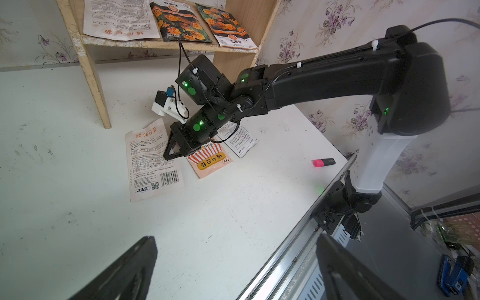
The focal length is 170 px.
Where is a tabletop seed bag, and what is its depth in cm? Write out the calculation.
Position in the image: (150, 160)
Edge pixels: (139, 129), (158, 195)
Size in the image = sqrt((158 - 139)**2 + (195 - 129)**2) = 69 px
True size ~ 17.6 cm
Depth = focal length * true size / size in the image = 170 * 17.6 / 69 = 43.4 cm
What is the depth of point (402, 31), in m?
0.236
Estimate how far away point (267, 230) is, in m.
0.425
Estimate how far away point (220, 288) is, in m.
0.331
